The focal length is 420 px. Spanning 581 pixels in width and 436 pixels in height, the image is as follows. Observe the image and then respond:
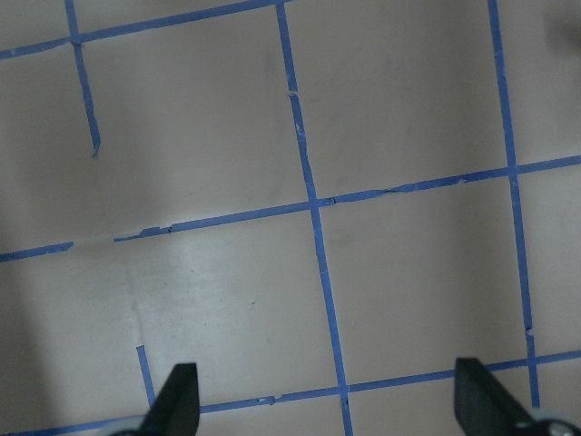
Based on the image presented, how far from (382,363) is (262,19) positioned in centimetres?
44.4

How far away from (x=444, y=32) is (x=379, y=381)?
16.95 inches

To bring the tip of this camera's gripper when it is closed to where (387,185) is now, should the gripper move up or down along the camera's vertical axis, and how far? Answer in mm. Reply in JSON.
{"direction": "up", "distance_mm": 97}

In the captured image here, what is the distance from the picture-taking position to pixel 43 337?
1.791 feet

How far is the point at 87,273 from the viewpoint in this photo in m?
0.534

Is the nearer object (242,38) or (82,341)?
(242,38)

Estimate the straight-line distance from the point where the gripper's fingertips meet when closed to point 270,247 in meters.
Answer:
0.365

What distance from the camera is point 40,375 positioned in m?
0.553

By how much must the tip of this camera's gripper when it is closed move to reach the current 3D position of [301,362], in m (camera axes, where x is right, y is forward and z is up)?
(0.000, 0.380, -0.127)

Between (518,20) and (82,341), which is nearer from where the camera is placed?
(518,20)

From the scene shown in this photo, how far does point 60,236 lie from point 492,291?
542 mm

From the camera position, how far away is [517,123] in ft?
1.624

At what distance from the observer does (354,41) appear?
1.605ft

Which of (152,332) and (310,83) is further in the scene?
(152,332)

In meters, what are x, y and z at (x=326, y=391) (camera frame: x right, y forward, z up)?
(0.044, 0.543, -0.224)

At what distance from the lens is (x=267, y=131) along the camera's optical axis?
0.505 meters

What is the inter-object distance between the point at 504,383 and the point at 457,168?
281 millimetres

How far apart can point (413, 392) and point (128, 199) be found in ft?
1.425

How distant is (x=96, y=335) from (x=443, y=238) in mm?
455

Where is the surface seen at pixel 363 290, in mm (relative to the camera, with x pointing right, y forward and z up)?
(89, 526, -90)

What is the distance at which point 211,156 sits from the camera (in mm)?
511

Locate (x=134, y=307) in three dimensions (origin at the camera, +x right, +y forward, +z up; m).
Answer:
(-0.201, 0.537, -0.114)

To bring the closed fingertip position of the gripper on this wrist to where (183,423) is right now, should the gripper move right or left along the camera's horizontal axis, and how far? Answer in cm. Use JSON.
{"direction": "left", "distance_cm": 4.5}

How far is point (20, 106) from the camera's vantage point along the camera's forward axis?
0.510 meters

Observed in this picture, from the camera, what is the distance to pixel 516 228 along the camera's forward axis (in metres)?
0.510
